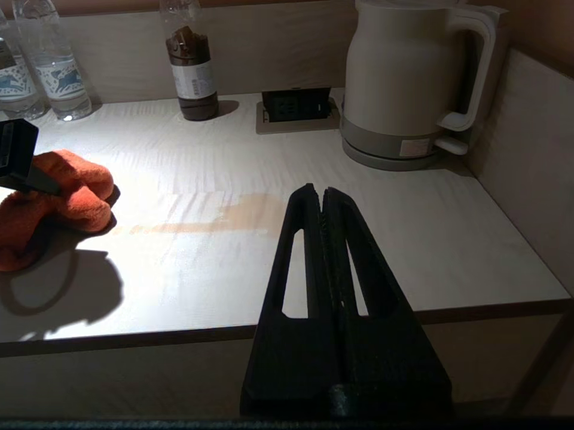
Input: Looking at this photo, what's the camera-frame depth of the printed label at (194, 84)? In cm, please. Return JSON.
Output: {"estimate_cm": 59.5}
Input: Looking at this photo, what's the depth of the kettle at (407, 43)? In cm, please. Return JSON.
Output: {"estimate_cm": 40.2}
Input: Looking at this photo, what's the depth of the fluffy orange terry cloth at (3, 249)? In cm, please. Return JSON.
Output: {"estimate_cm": 35.3}
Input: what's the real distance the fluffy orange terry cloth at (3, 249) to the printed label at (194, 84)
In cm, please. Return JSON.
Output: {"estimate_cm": 35.5}
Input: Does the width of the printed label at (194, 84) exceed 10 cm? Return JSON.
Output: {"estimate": false}
